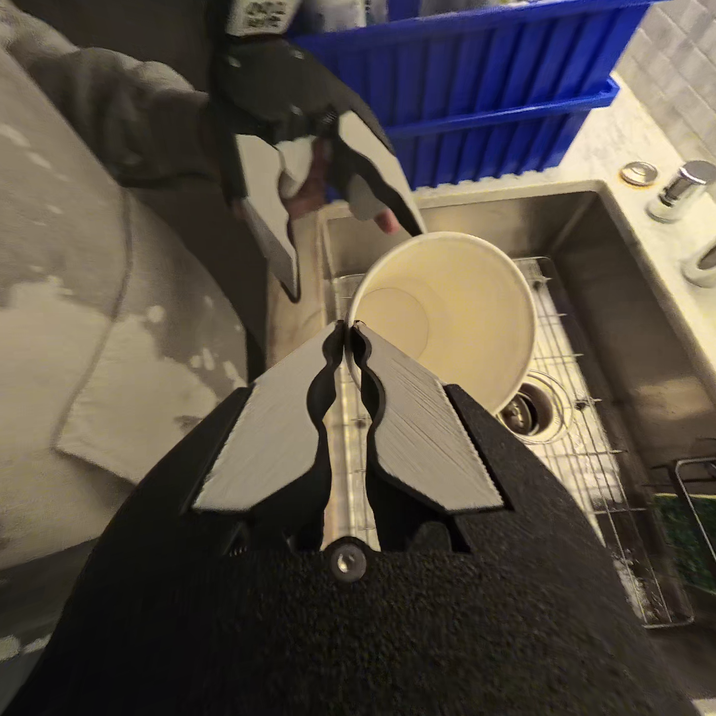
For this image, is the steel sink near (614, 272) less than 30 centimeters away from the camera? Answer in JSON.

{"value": false}

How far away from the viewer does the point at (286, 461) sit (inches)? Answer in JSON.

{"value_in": 2.9}

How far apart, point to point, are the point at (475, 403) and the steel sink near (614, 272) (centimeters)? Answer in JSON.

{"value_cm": 53.3}

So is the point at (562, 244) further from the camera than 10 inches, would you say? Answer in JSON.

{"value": true}

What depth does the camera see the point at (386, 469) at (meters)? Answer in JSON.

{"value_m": 0.072}

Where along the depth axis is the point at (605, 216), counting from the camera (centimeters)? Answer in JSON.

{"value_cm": 48.0}

